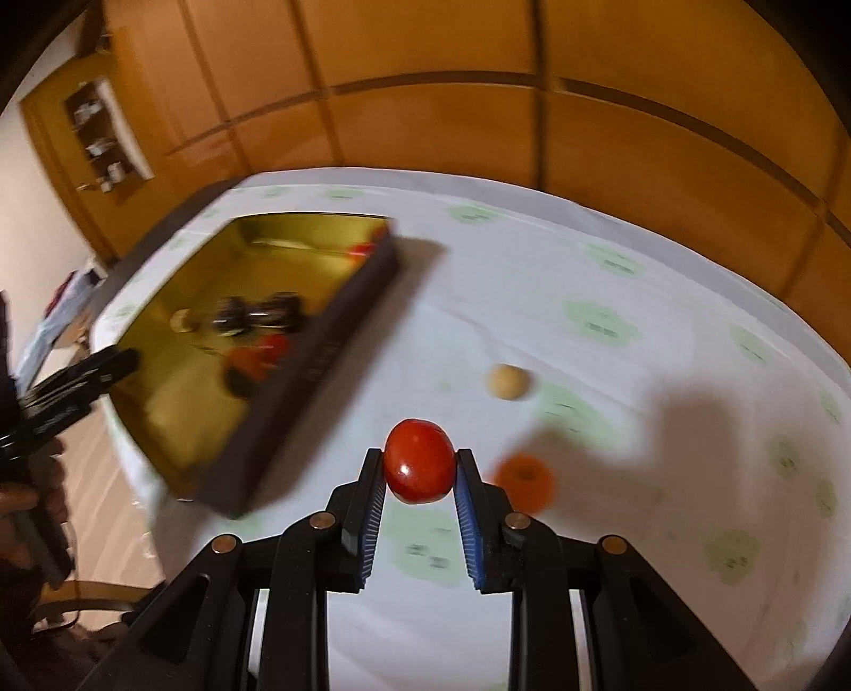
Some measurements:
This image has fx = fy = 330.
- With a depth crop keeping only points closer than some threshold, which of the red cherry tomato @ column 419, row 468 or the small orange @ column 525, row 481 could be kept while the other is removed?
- the red cherry tomato
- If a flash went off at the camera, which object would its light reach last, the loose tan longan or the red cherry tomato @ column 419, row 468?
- the loose tan longan
